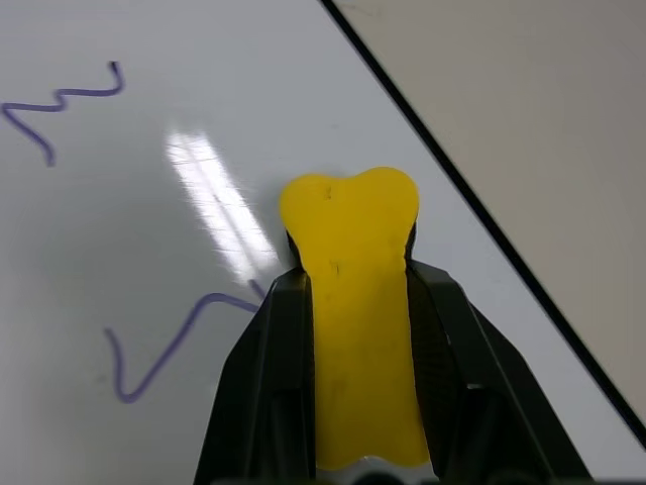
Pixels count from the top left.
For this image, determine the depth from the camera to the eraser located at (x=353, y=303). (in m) roughly 0.091 m
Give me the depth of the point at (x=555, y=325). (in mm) roughly 109 mm
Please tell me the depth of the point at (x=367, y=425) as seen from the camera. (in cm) roughly 8.2 cm
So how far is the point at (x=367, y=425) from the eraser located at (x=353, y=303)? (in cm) roughly 2.6 cm
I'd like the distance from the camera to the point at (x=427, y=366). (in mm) roughly 77 mm
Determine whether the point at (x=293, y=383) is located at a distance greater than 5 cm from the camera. yes
